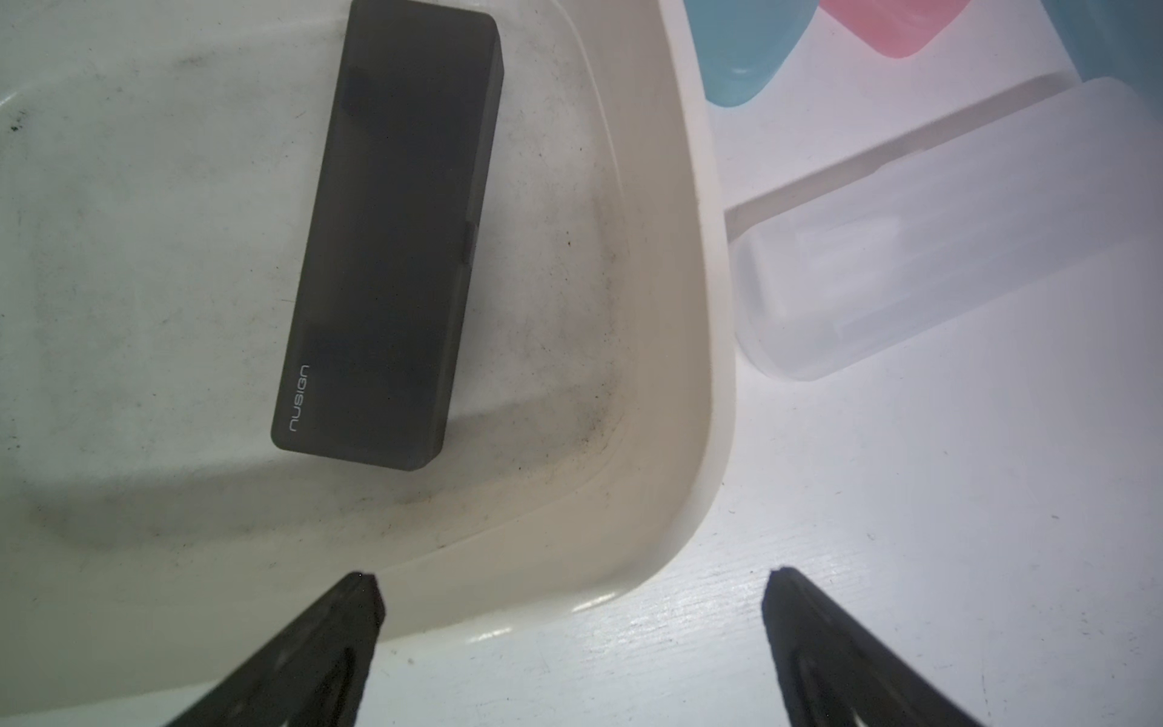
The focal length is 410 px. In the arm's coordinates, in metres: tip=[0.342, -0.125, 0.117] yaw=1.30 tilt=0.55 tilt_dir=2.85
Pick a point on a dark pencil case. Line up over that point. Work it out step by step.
Dark pencil case: pixel (390, 239)
Going straight down, the gripper lands at: (574, 488)
Error right in the picture: about -0.079 m
Error up in the picture: about 0.106 m
Picture right, in the arm's axes = (cos(yaw), sin(yaw)) = (cos(1.30), sin(1.30)) = (0.267, 0.964)
Picture up, in the arm's axes = (-sin(yaw), cos(yaw)) = (-0.964, 0.267)
Move = error right * picture right + error up * picture up = -0.079 * (0.267, 0.964) + 0.106 * (-0.964, 0.267) = (-0.123, -0.048) m
Target = tip + move = (0.342, -0.125) + (-0.123, -0.048) = (0.219, -0.173) m
Distance to move = sqrt((-0.123)^2 + (-0.048)^2) = 0.132 m
Lined up before the move (within 0.02 m)? 0.132 >= 0.02, so no
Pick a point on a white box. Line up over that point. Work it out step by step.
White box: pixel (713, 302)
Going straight down, the gripper lands at: (574, 488)
Error right in the picture: about 0.043 m
Error up in the picture: about 0.069 m
Picture right, in the arm's axes = (cos(yaw), sin(yaw)) = (cos(1.30), sin(1.30)) = (0.267, 0.964)
Picture up, in the arm's axes = (-sin(yaw), cos(yaw)) = (-0.964, 0.267)
Move = error right * picture right + error up * picture up = 0.043 * (0.267, 0.964) + 0.069 * (-0.964, 0.267) = (-0.055, 0.060) m
Target = tip + move = (0.342, -0.125) + (-0.055, 0.060) = (0.287, -0.065) m
Distance to move = sqrt((-0.055)^2 + 0.060^2) = 0.081 m
Lined up before the move (within 0.02 m)? 0.081 >= 0.02, so no
